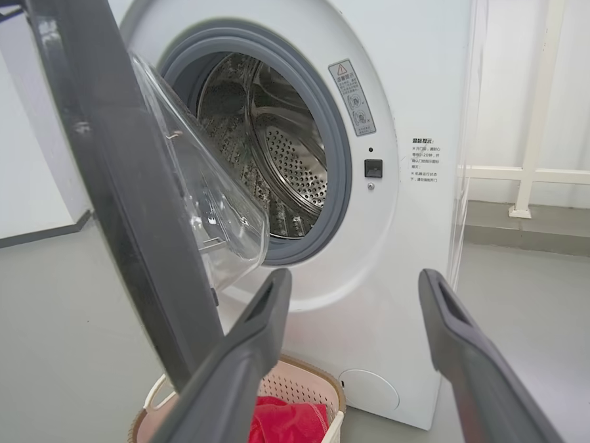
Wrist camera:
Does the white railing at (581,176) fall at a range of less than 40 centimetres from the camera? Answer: no
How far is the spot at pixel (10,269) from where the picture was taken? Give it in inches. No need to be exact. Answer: It's about 54 inches away.
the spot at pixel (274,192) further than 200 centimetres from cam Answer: no
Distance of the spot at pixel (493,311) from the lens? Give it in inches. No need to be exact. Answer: Looks like 29 inches.
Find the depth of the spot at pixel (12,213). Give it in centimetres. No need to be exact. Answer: 154 centimetres.
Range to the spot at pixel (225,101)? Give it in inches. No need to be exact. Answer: Roughly 27 inches.
